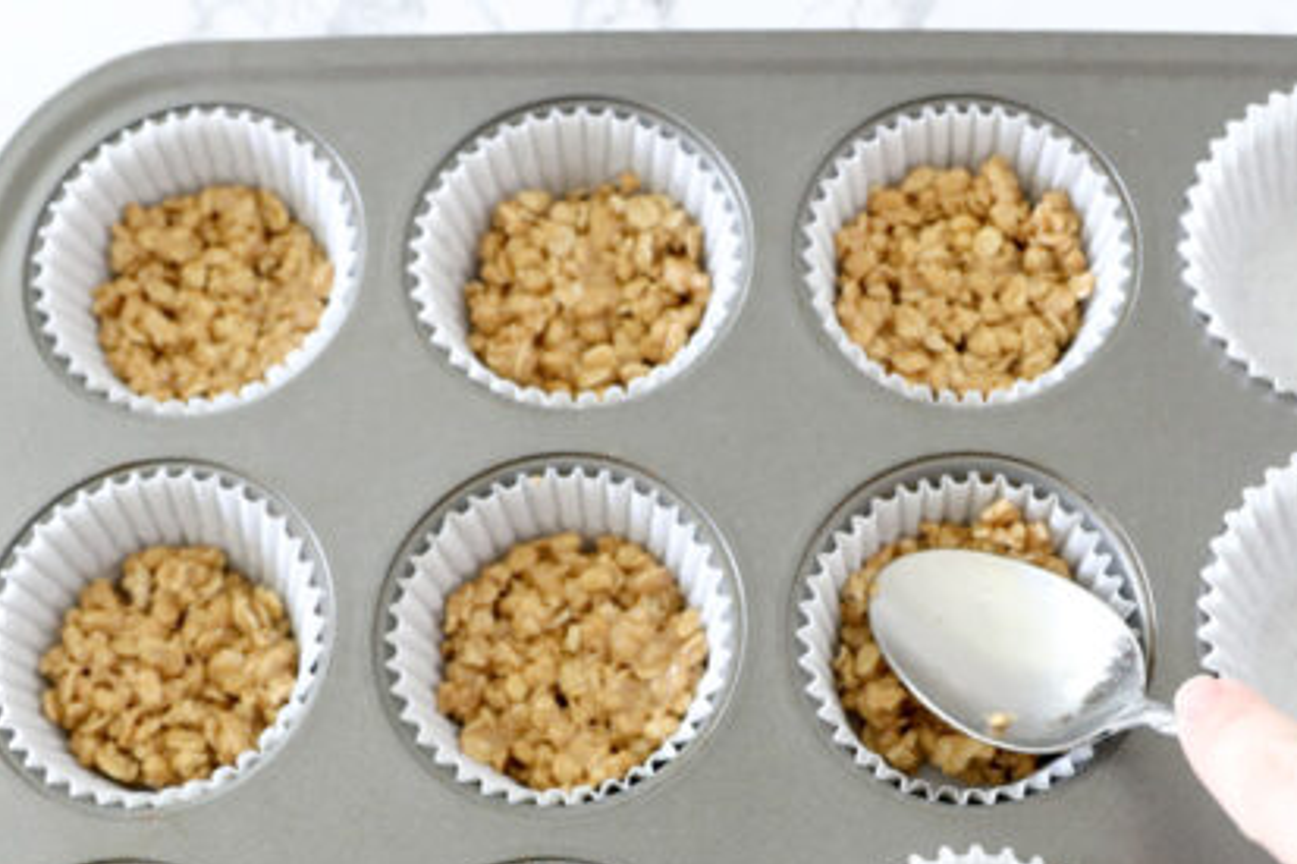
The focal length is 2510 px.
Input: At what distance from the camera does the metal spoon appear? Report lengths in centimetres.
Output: 43.4 cm.
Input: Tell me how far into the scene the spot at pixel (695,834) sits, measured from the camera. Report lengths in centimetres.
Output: 42.2 cm.
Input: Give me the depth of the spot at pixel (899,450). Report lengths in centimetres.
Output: 44.1 cm.
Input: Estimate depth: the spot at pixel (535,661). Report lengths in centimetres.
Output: 45.1 cm.
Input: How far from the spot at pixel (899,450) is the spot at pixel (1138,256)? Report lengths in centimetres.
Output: 5.8 cm.
